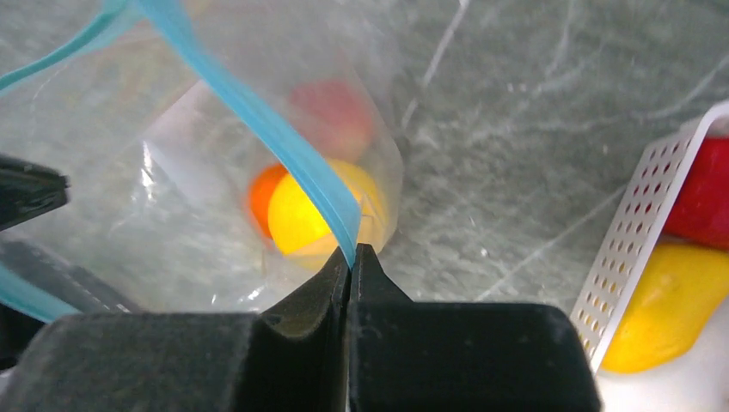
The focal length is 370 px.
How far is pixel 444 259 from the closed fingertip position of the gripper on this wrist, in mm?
198

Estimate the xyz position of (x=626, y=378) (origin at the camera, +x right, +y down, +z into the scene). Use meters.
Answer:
(0.208, 0.143, 0.301)

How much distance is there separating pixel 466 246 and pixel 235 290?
0.228 metres

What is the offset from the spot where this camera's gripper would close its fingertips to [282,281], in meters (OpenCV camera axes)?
(-0.080, 0.056, 0.210)

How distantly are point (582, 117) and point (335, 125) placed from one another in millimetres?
214

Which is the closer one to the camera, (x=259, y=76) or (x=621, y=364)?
(x=621, y=364)

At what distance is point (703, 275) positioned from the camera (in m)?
0.248

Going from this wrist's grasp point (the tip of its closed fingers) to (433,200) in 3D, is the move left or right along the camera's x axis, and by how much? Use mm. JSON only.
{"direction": "right", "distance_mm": 61}

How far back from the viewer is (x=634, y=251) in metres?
0.245

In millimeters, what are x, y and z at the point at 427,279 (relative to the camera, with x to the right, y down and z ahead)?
(51, 67, 334)

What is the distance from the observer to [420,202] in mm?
335

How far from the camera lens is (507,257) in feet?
1.053

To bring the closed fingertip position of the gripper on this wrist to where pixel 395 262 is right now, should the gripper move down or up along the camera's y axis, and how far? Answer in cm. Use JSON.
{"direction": "down", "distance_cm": 3.4}

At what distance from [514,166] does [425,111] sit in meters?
0.091

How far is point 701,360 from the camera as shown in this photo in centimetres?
29.0

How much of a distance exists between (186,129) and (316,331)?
38.0 centimetres

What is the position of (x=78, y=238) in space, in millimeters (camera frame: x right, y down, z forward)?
(-322, 37, 407)

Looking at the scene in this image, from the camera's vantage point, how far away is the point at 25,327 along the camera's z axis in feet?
1.135

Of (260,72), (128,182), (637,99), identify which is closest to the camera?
(637,99)

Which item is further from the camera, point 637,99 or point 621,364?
point 637,99

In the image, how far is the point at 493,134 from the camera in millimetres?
324

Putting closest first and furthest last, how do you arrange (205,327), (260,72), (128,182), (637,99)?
(205,327) → (637,99) → (260,72) → (128,182)

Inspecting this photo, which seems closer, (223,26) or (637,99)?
(637,99)

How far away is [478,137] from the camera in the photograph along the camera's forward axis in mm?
326

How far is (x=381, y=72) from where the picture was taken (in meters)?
0.342

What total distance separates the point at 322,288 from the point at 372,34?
1.010 ft

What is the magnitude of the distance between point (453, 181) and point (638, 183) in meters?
0.140
